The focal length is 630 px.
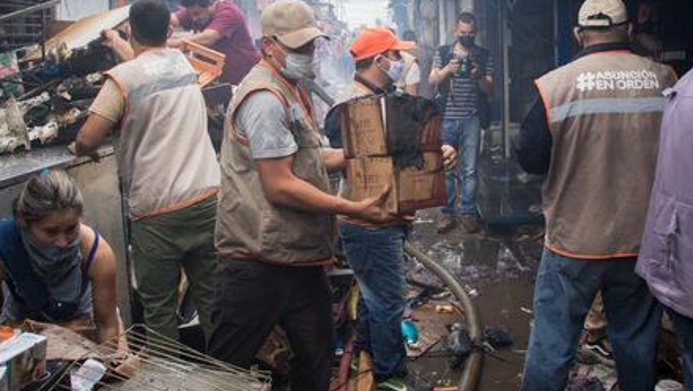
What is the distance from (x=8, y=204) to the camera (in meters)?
3.78

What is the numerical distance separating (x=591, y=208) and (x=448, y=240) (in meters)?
4.89

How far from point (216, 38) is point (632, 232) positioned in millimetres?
4599

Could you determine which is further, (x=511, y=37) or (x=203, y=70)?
(x=511, y=37)

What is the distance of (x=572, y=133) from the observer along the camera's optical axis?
3172 millimetres

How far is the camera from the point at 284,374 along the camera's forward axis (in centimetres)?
448

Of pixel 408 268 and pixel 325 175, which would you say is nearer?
pixel 325 175

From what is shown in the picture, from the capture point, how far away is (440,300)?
6.11 m

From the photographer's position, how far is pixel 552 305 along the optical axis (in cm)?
337

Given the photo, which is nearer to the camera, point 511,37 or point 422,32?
point 511,37

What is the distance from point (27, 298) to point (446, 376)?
9.60ft

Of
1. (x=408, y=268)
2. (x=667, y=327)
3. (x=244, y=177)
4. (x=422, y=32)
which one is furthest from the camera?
(x=422, y=32)

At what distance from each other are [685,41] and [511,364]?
4.43m

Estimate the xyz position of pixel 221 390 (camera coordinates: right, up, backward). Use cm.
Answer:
(-49, -77, -252)

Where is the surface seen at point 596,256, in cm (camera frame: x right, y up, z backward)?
(128, -31, -315)

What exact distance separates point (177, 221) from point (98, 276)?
0.79 metres

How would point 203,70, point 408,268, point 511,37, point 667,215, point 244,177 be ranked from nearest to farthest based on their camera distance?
point 667,215
point 244,177
point 203,70
point 408,268
point 511,37

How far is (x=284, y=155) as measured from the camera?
2.87 m

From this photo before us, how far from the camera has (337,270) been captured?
5269 mm

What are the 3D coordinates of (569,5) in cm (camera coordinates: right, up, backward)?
(288, 245, -794)

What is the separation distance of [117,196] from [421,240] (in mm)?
4265

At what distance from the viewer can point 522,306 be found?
590cm

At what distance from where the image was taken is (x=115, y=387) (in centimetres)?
252
